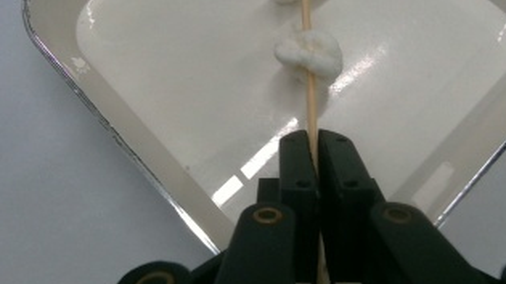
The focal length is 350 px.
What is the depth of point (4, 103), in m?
0.120
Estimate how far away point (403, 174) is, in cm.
11.7
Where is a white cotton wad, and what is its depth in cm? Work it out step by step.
Position in the image: (307, 50)
Endpoints: (281, 40), (343, 63)
Size in the image = sqrt((343 - 281)^2 + (63 - 40)^2) = 66 px
Real size: about 1.8 cm
Depth = focal length * real size / size in the image = 350 * 1.8 / 66 = 9.5 cm
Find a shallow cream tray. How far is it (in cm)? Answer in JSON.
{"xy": [461, 48], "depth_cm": 13.3}
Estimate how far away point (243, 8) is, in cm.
13.5
